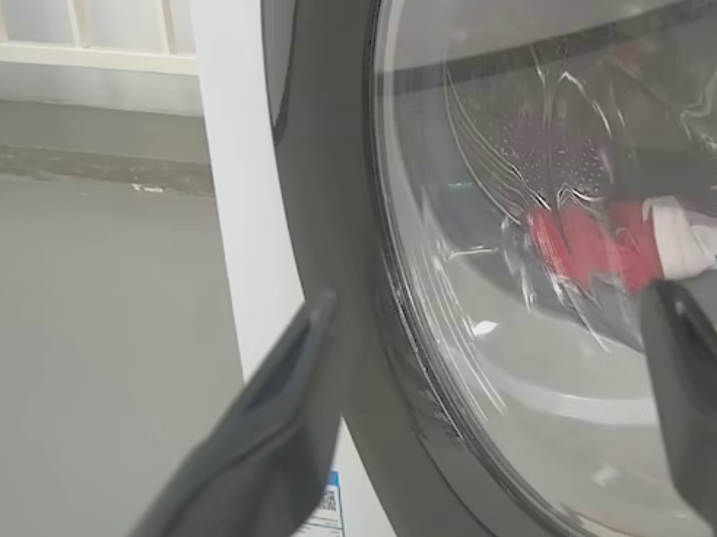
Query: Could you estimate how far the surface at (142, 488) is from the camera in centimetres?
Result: 84 centimeters
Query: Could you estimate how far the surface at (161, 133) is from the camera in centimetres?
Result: 165 centimeters
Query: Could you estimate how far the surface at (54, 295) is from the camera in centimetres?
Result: 124 centimeters
